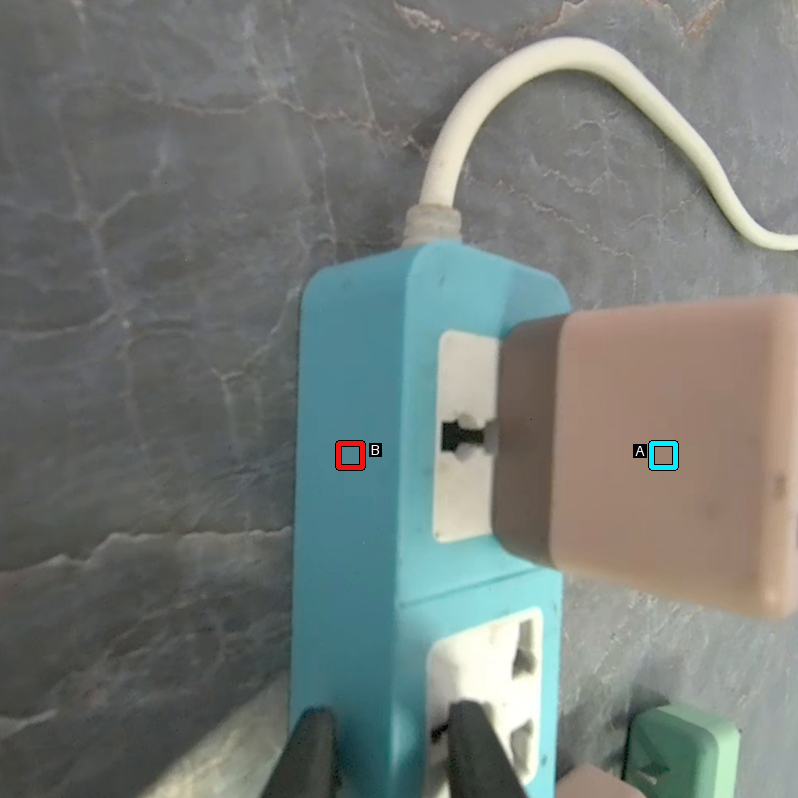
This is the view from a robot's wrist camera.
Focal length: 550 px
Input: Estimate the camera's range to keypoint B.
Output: 9.5 cm
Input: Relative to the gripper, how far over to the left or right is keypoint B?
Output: left: 0.4 cm
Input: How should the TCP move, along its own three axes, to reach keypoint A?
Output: right: 4.0 cm, up: 5.0 cm and forward: 0.5 cm
